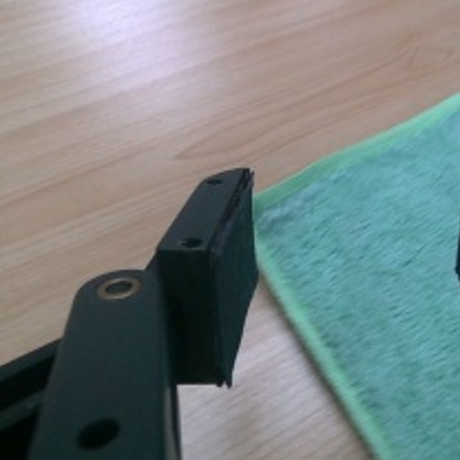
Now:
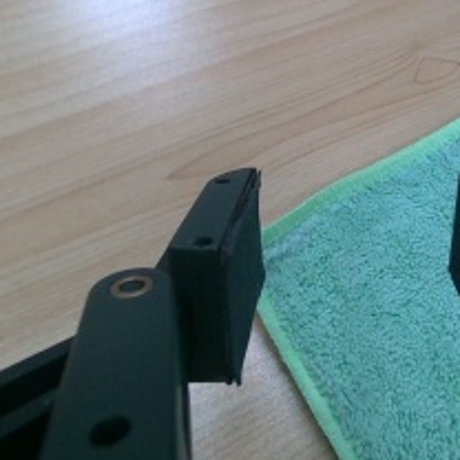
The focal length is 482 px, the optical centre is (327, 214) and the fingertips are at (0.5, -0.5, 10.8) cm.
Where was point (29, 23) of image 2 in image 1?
[45, 29]
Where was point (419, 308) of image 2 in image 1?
[419, 267]
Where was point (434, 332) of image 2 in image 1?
[435, 289]
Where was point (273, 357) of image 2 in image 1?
[278, 314]
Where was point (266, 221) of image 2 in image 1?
[267, 184]
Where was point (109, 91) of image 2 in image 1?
[120, 85]
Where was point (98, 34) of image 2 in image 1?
[108, 36]
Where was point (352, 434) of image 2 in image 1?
[357, 382]
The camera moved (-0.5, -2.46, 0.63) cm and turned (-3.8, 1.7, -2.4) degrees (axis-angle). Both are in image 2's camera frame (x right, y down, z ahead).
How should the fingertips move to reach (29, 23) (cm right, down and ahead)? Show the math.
Same point in image 1: (45, 29)
Lens distortion: small
Corrected for the turn = (45, 29) rotated by (3.8, -1.7, 2.4) degrees = (26, -25)
Parallax in y = -25 - 23 = -48 px
Pixels from centre = -25 - 214 = -239 px
Depth = (focal length * move down - pixels from centre * move ahead) / parallax = (482 * (-2.46) - (-239) * 0.63) / (-48) = (-1185.72 - (-150.57)) / (-48) = -1035.15 / (-48) = 21.6 cm
Right of the camera ~ -13.5 cm
Down from the camera ~ -8.7 cm
Offset = (right, down, depth) - fingertips = (-13.5, -8.7, 21.6) - (0.5, -0.5, 10.8) = (-14.0, -8.2, 10.8) cm
Between the fingers? no
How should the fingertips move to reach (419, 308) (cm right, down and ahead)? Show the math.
Same point in image 1: (419, 267)
Lens distortion: small
Corrected for the turn = (419, 267) rotated by (3.8, -1.7, 2.4) degrees = (402, 238)
Parallax in y = 238 - 308 = -70 px
Pixels from centre = 238 - 214 = 24 px
Depth = (focal length * move down - pixels from centre * move ahead) / parallax = (482 * (-2.46) - 24 * 0.63) / (-70) = (-1185.72 - 15.12) / (-70) = -1200.84 / (-70) = 17.2 cm
Right of the camera = (x - centre x) * depth / focal length = (419 - 327) * 17.2 / 482 = 3.3 cm
Down from the camera = (y - centre y) * depth / focal length = (308 - 214) * 17.2 / 482 = 3.4 cm
Offset = (right, down, depth) - fingertips = (3.3, 3.4, 17.2) - (0.5, -0.5, 10.8) = (2.8, 3.9, 6.4) cm
Between the fingers? no
